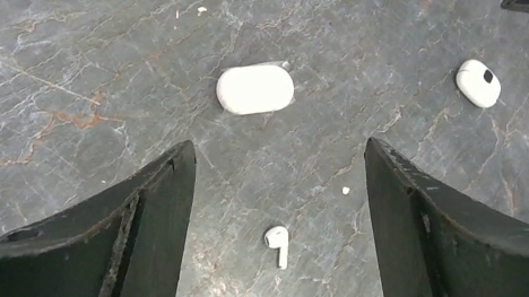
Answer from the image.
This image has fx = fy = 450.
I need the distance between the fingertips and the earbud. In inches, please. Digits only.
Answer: 8.2
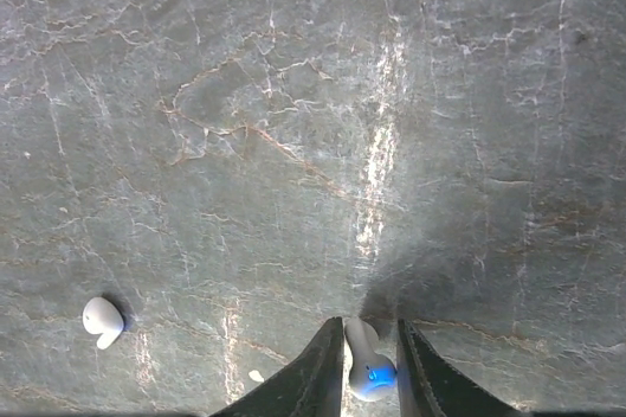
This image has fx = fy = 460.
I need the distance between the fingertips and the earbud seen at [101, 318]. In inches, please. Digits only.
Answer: 5.4
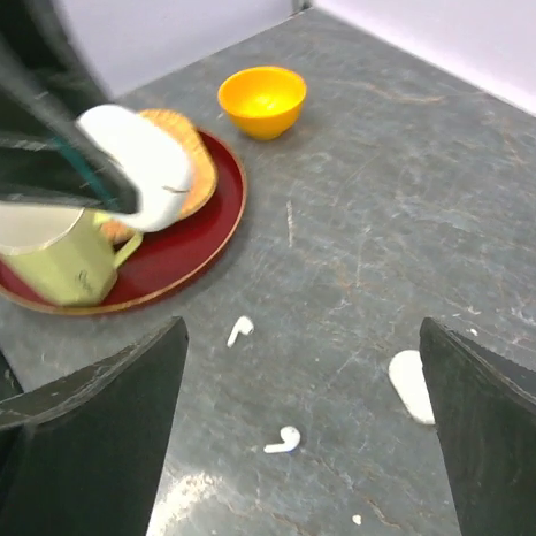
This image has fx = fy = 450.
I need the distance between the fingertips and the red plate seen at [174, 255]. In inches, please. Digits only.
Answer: 14.8
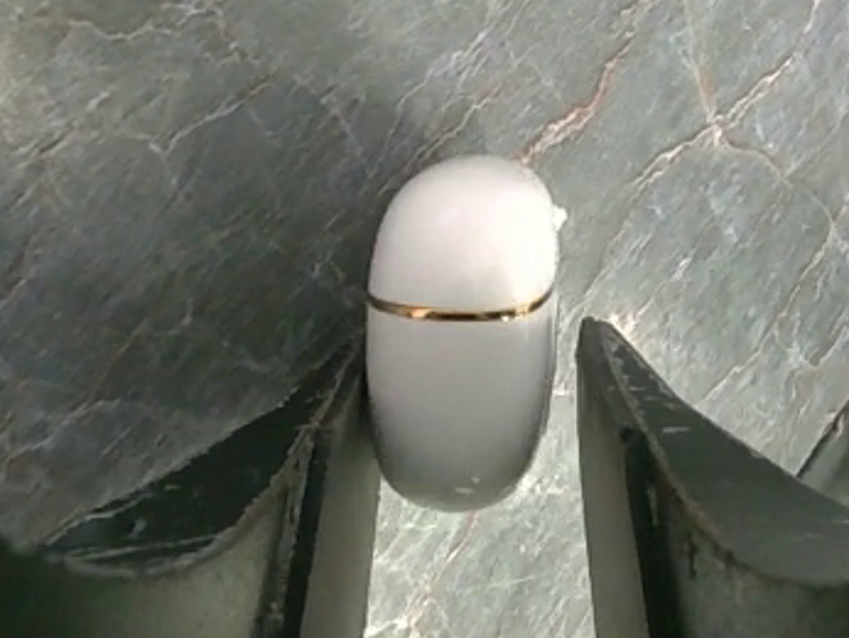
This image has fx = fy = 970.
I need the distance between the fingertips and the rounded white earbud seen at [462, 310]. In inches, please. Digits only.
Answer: 1.0
